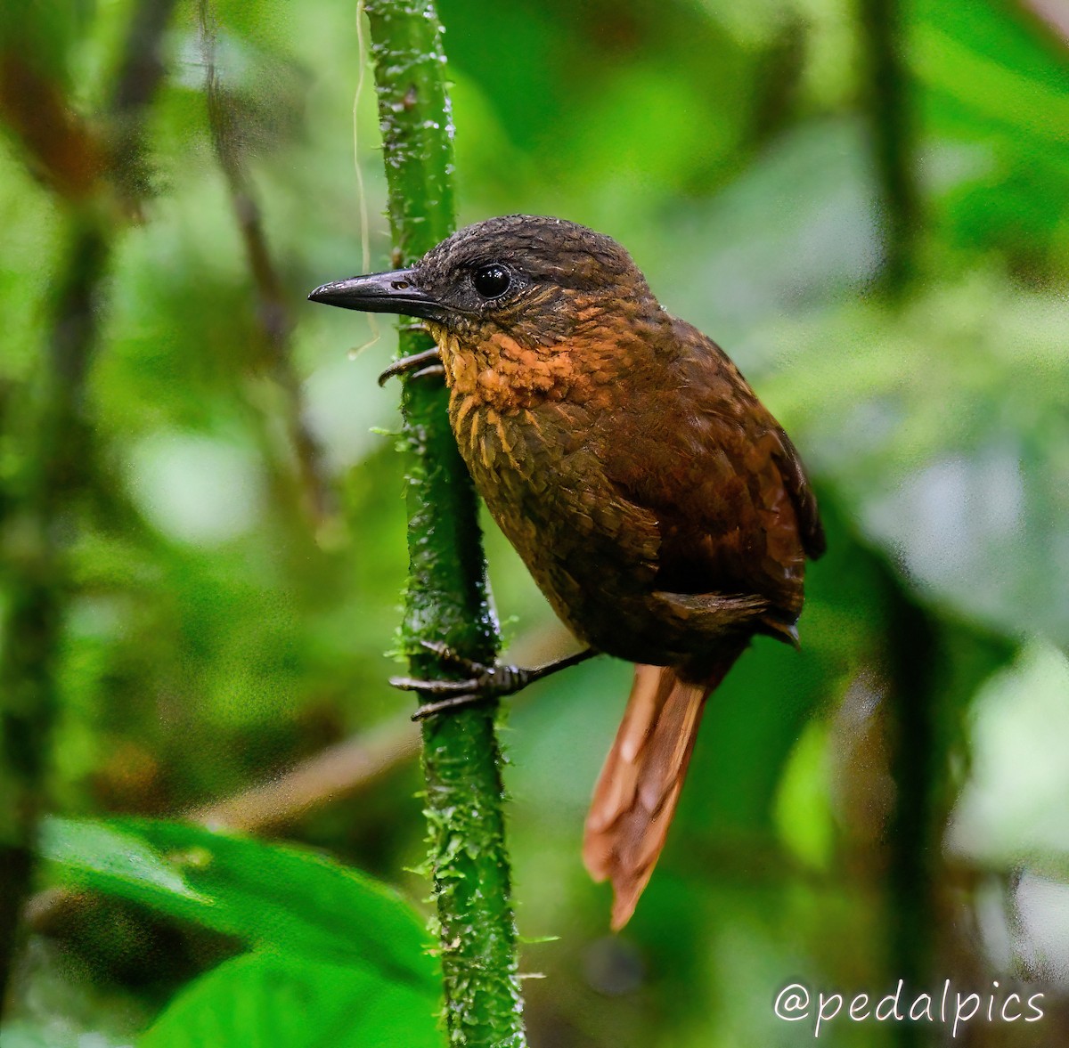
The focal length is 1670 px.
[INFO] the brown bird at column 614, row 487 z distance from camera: 271 millimetres
